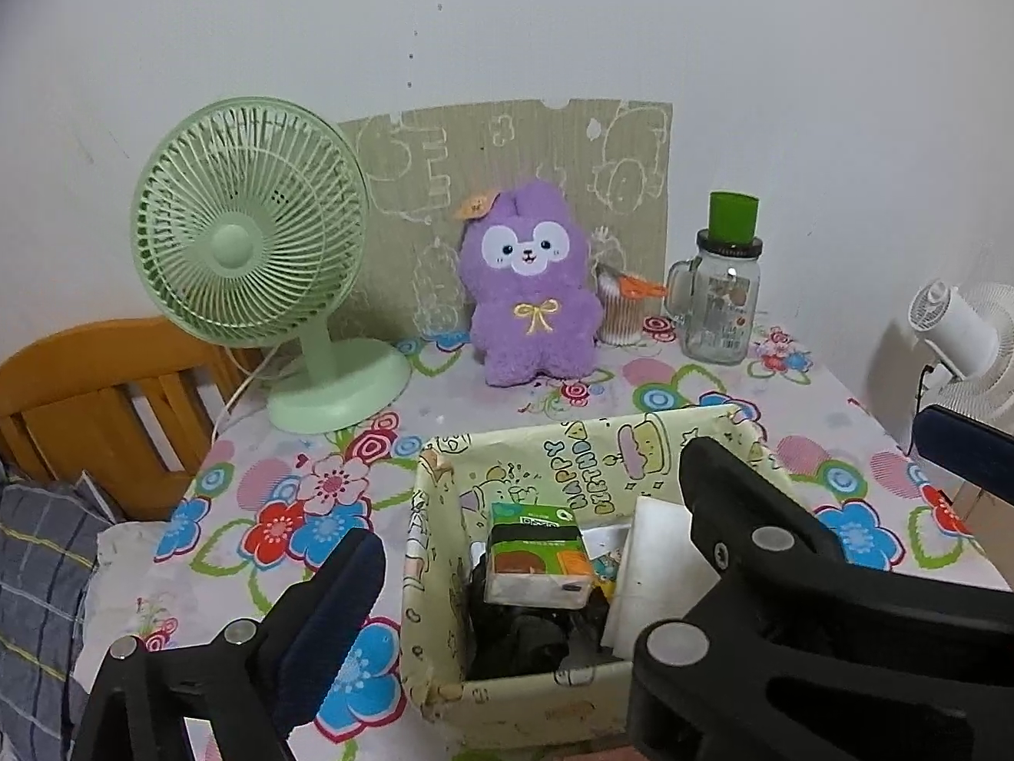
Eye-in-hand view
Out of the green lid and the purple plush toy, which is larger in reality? the purple plush toy
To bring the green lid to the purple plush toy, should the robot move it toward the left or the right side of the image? left
